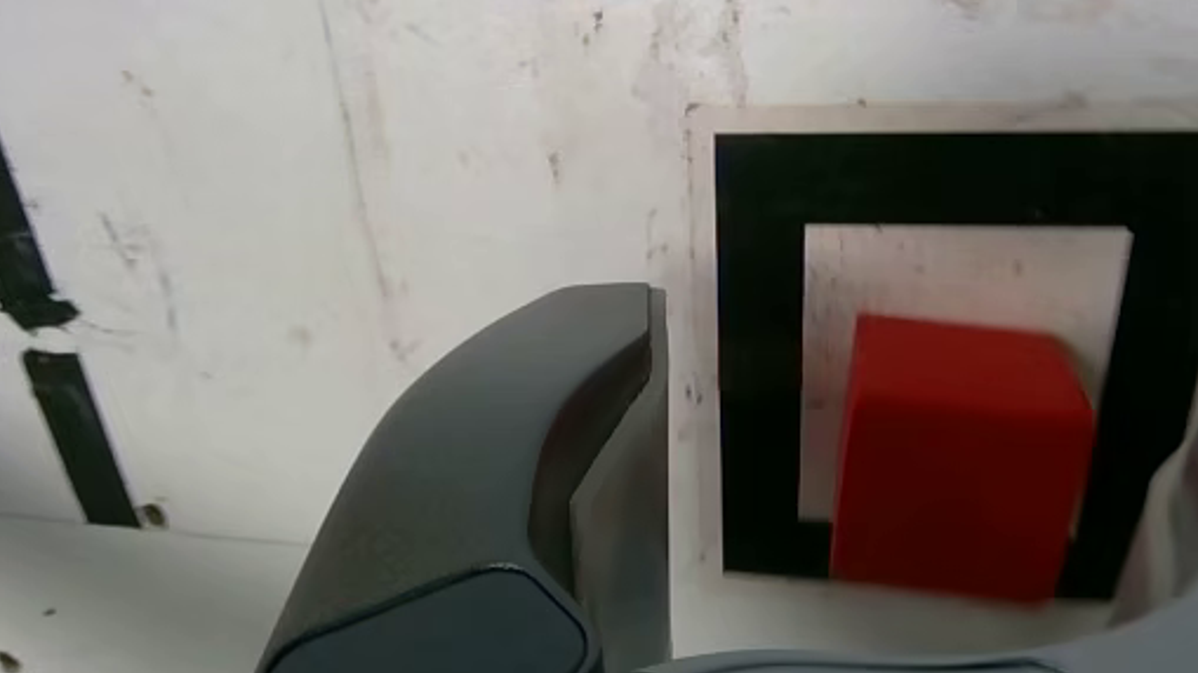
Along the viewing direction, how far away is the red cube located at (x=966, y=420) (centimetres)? 15.7 centimetres.
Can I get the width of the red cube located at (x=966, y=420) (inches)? 1.6 inches.
